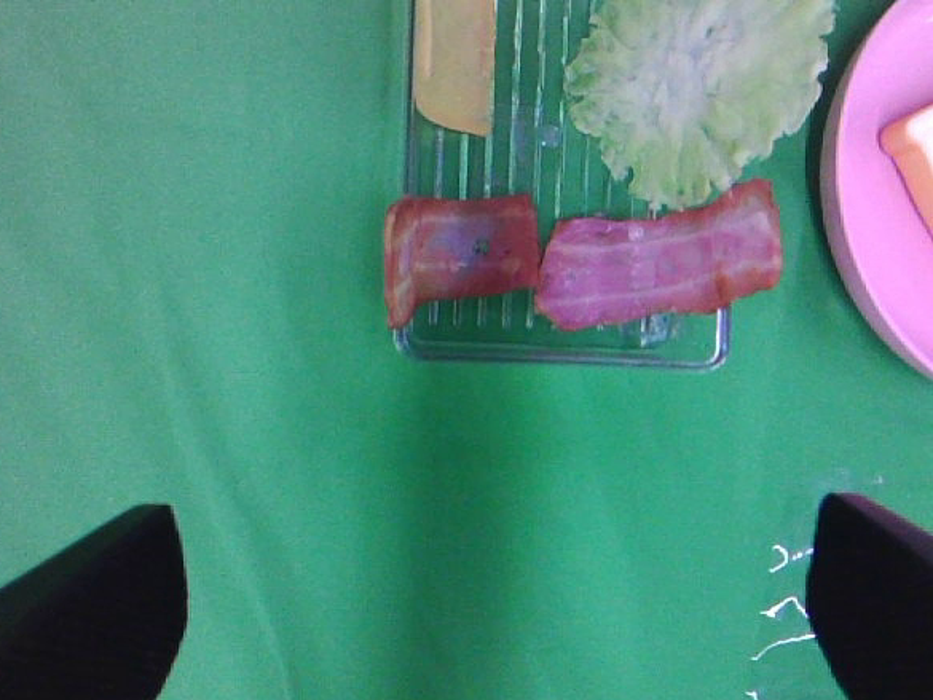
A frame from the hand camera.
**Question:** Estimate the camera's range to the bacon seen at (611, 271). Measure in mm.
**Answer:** 352 millimeters

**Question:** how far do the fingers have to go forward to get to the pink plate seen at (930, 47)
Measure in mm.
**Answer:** 297 millimeters

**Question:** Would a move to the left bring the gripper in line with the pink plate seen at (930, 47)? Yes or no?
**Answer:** no

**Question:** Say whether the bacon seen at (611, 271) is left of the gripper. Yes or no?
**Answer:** no

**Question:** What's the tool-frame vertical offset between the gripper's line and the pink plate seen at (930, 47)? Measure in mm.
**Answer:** 72 millimeters up

